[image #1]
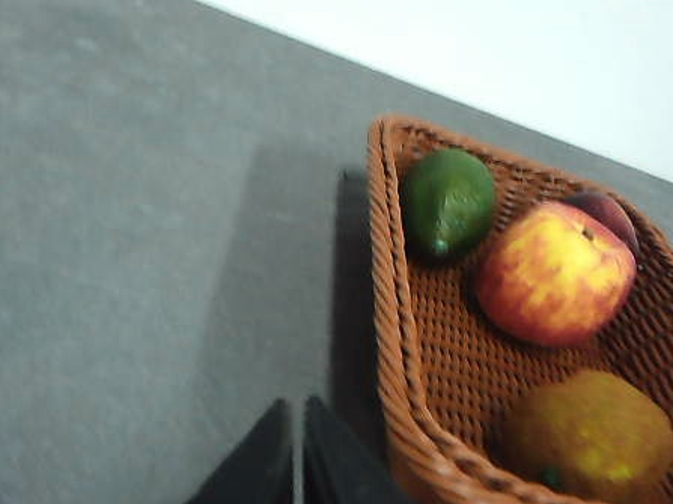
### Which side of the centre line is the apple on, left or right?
Right.

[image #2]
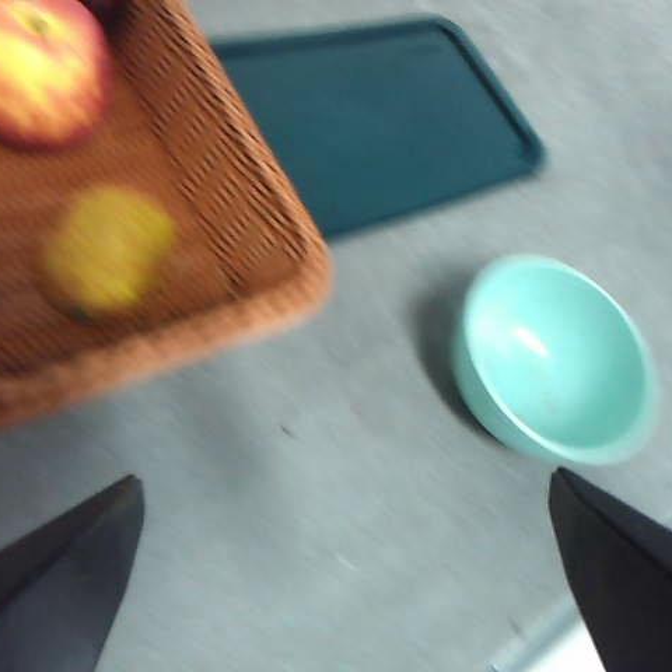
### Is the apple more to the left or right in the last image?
Left.

